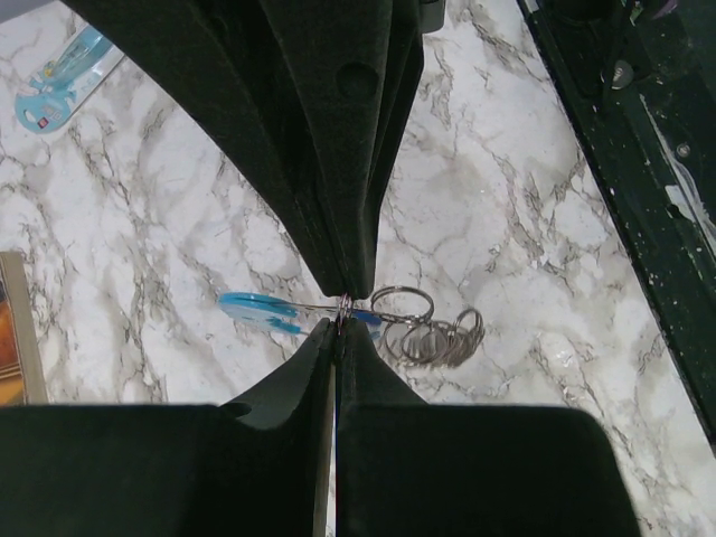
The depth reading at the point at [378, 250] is 17 in.
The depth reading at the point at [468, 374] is 16 in.
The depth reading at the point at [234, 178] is 19 in.
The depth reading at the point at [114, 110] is 20 in.
